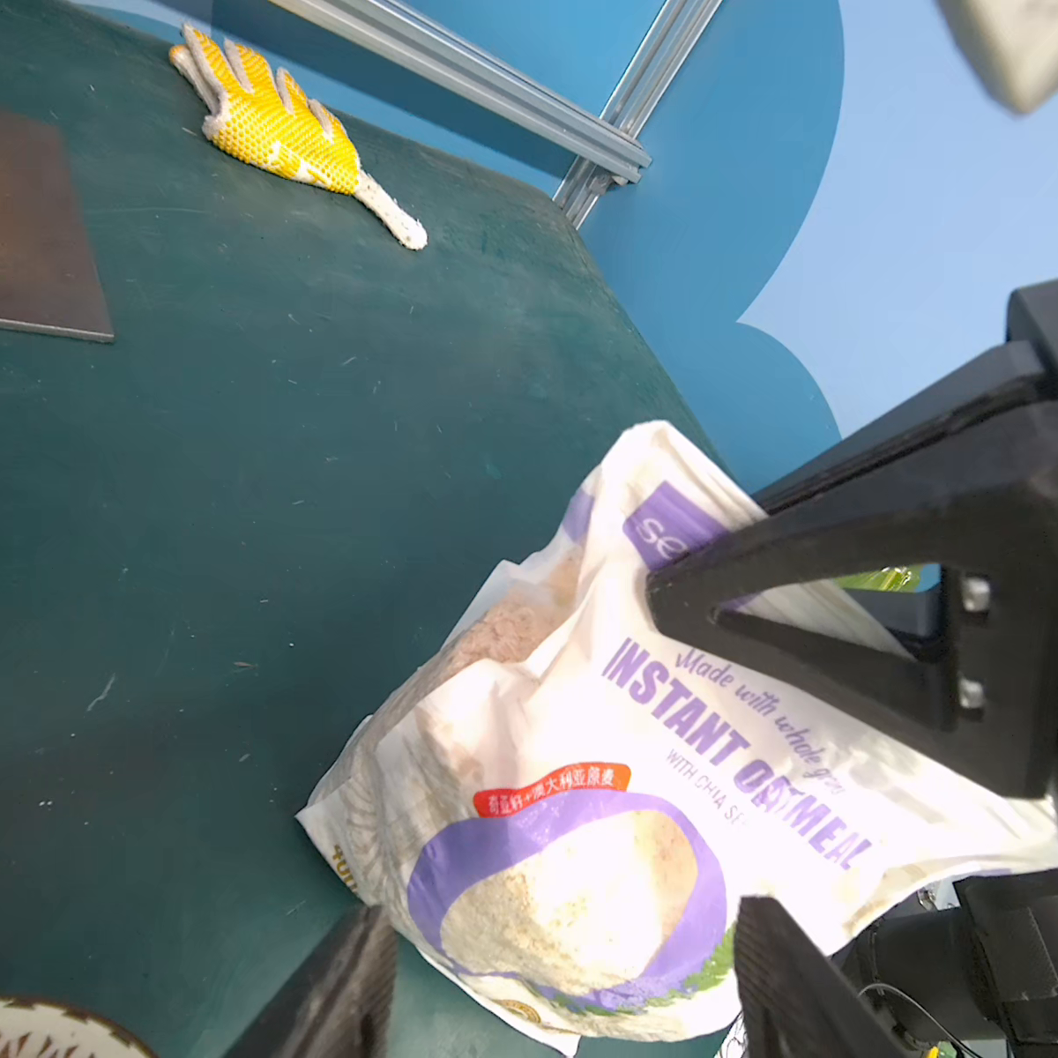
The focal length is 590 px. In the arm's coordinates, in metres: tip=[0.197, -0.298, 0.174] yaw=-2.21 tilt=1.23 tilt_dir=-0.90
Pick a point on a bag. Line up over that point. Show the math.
Bag: pixel (586, 780)
Where the gripper would land: (282, 997)
Offset right in the picture ≈ 0.025 m
Offset up in the picture ≈ 0.032 m
Picture right, in the arm's axes = (cos(yaw), sin(yaw)) = (cos(-2.21), sin(-2.21)) = (-0.597, -0.803)
Picture up, in the arm's axes = (-sin(yaw), cos(yaw)) = (0.803, -0.597)
Move = offset right × picture right + offset up × picture up = 0.025 × (-0.597, -0.803) + 0.032 × (0.803, -0.597) = (0.011, -0.039) m
New position = tip + move = (0.197, -0.298) + (0.011, -0.039) = (0.208, -0.337) m
Distance to move = √(0.011² + (-0.039)²) = 0.041 m
Already lined up (within 0.02 m)? 0.041 ≥ 0.02, so no
